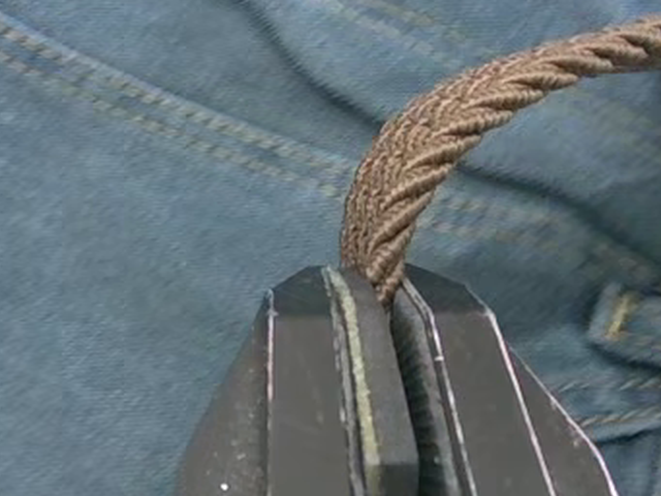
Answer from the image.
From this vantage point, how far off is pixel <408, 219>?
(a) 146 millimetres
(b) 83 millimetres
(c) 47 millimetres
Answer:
b
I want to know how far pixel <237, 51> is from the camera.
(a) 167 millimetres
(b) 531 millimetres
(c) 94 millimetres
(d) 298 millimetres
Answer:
a
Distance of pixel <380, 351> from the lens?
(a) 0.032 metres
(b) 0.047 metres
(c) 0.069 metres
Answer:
c
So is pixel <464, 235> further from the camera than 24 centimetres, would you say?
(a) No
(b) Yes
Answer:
a
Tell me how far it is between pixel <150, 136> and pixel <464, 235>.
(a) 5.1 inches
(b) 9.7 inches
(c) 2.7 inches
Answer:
c
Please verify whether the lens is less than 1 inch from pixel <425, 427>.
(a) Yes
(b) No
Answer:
b
